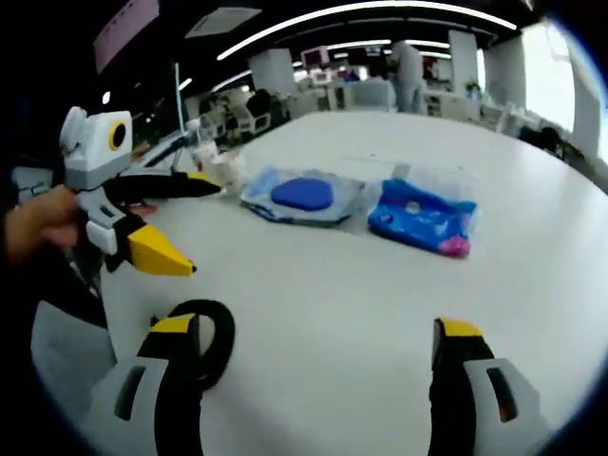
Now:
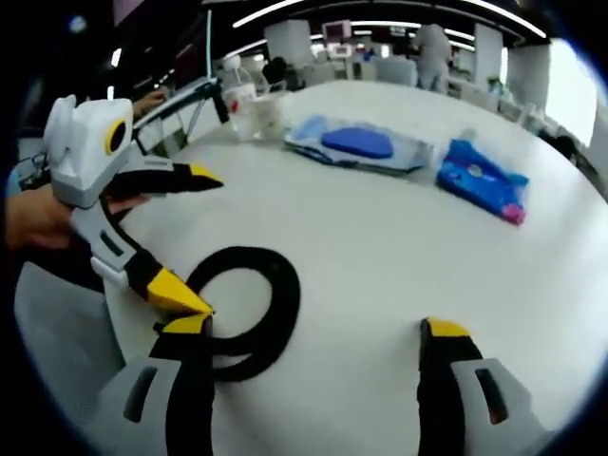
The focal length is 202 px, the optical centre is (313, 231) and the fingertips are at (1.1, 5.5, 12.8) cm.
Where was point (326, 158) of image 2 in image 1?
[271, 215]
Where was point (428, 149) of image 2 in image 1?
[366, 192]
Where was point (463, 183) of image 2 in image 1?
[395, 226]
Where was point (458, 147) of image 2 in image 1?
[391, 187]
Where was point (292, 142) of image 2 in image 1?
[245, 200]
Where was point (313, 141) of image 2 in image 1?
[263, 197]
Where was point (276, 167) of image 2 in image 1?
[232, 227]
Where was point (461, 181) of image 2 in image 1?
[393, 224]
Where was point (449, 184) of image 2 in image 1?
[380, 229]
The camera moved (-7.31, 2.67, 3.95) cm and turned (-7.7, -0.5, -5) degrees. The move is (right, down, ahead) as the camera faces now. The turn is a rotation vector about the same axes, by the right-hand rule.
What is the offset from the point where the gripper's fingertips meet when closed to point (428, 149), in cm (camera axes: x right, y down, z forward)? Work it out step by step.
Match in image 1: (366, 192)
Lens distortion: too large to triangulate
Estimated depth ~ 21.7 cm
Right of the camera ~ 15.1 cm
Down from the camera ~ -10.7 cm
Offset = (right, down, depth) - fingertips = (15.1, -10.7, 21.7) - (1.1, 5.5, 12.8) = (14.0, -16.2, 8.9) cm
Between the fingers? no
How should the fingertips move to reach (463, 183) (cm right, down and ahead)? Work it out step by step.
Match in image 1: (395, 226)
Lens distortion: too large to triangulate
Estimated depth ~ 18.0 cm
Right of the camera ~ 17.2 cm
Down from the camera ~ -5.5 cm
Offset = (right, down, depth) - fingertips = (17.2, -5.5, 18.0) - (1.1, 5.5, 12.8) = (16.1, -11.0, 5.2) cm
Between the fingers? no
